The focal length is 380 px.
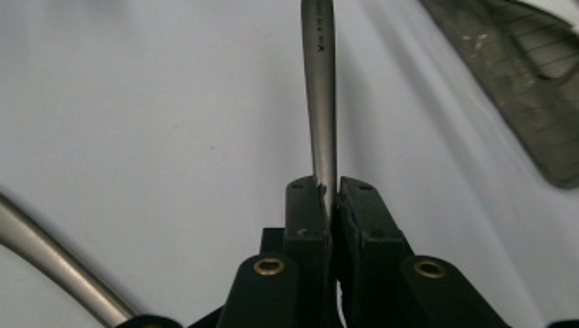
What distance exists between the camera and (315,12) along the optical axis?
0.13 metres

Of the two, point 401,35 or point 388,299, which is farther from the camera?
point 401,35

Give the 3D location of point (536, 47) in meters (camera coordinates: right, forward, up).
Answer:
(0.128, 0.196, 0.060)

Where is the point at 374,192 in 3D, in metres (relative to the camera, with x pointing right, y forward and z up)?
(0.021, 0.092, -0.007)

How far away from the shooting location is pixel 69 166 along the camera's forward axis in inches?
6.73

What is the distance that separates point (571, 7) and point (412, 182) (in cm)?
12.0

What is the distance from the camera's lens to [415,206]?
6.24 inches

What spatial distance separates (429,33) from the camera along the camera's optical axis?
200 millimetres

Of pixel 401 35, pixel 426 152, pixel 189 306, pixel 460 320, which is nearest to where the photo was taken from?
pixel 460 320

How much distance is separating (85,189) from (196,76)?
75 mm

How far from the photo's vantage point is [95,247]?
0.15m

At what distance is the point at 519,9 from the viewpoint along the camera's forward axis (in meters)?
0.19

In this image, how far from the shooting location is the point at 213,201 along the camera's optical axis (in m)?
0.16

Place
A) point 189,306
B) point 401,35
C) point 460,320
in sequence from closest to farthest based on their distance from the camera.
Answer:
point 460,320, point 189,306, point 401,35

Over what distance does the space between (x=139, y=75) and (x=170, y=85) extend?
0.02 meters

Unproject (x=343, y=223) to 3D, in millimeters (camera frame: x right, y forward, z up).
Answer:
(13, 88, -14)

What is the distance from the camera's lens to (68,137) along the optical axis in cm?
17.8

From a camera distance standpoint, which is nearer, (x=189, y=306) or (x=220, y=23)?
(x=189, y=306)

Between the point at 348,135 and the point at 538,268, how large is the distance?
0.09 meters

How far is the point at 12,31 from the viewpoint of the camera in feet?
0.68

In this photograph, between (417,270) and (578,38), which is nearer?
(417,270)

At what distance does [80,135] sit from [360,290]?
15.9 centimetres

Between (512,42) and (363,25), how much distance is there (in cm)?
7.5
